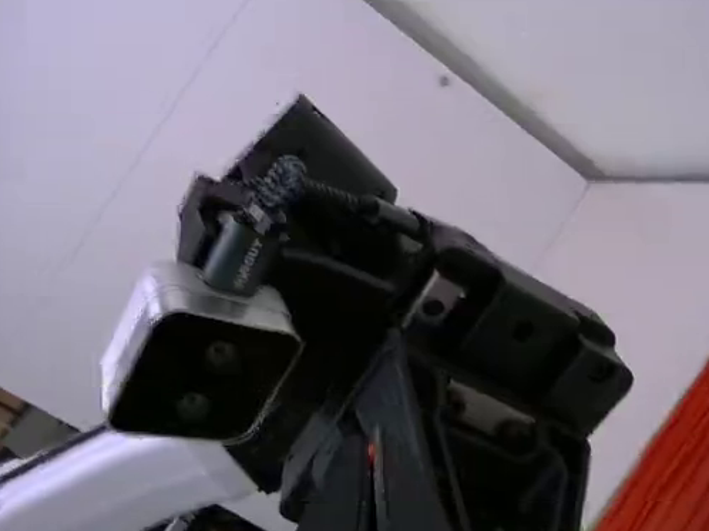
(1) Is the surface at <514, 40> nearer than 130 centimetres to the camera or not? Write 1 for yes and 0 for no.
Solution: 1
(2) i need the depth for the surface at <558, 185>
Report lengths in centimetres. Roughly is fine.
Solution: 91 centimetres
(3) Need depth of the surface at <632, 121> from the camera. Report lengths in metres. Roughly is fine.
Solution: 0.71 metres
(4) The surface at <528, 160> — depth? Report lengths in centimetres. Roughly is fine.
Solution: 89 centimetres
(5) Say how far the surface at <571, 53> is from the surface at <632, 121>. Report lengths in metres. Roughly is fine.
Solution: 0.13 metres
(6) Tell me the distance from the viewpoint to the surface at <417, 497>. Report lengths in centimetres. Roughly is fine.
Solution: 7 centimetres
